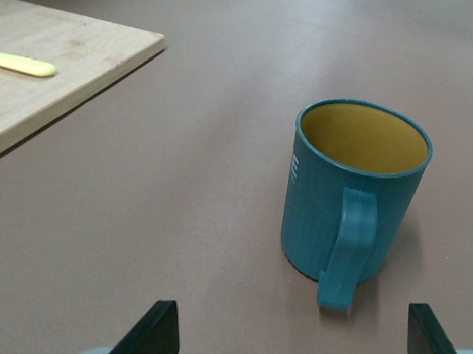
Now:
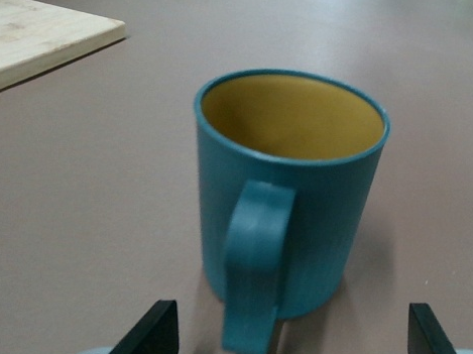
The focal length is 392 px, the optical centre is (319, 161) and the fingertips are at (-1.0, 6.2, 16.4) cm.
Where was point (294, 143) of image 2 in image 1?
[364, 157]
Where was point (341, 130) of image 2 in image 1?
[397, 148]
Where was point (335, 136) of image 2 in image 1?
[393, 153]
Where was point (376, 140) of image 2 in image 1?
[424, 159]
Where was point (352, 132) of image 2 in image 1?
[405, 151]
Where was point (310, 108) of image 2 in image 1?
[374, 130]
